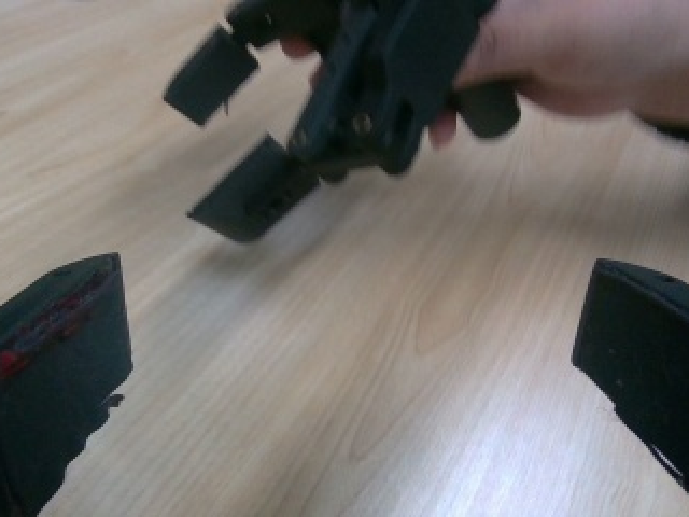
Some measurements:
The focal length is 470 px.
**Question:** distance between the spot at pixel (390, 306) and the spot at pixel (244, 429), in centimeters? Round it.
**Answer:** About 9 centimeters.

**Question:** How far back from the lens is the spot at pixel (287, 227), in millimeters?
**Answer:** About 253 millimeters.

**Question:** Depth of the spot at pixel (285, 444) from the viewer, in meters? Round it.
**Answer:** About 0.18 meters.

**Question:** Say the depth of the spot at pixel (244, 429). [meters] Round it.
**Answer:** About 0.18 meters.

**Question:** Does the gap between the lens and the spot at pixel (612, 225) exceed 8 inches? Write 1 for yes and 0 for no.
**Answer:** 1

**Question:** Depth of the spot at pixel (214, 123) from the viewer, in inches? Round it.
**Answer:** About 12 inches.

